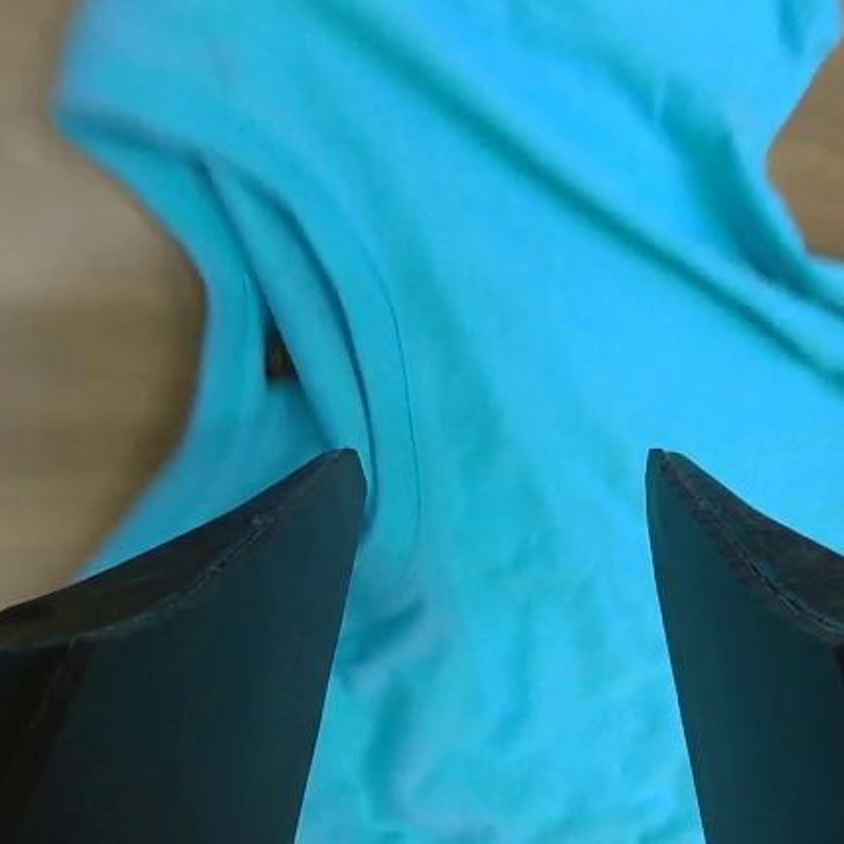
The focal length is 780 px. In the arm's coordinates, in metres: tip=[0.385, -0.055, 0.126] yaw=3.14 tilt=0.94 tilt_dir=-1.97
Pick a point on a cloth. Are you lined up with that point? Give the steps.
Cloth: at (445, 141)
Spot straight below the gripper: (359, 418)
Gap right in the picture ≈ 0.032 m
Gap up in the picture ≈ 0.090 m
Picture right, in the arm's axes = (cos(yaw), sin(yaw)) = (cos(3.14), sin(3.14)) = (-1.000, 0.002)
Picture up, in the arm's axes = (-sin(yaw), cos(yaw)) = (-0.002, -1.000)
Move = gap right × picture right + gap up × picture up = 0.032 × (-1.000, 0.002) + 0.090 × (-0.002, -1.000) = (-0.032, -0.090) m
Target = tip + move = (0.385, -0.055) + (-0.032, -0.090) = (0.353, -0.145) m
Distance to move = √((-0.032)² + (-0.090)²) = 0.096 m
Lined up (within 0.02 m)? 0.096 ≥ 0.02, so no
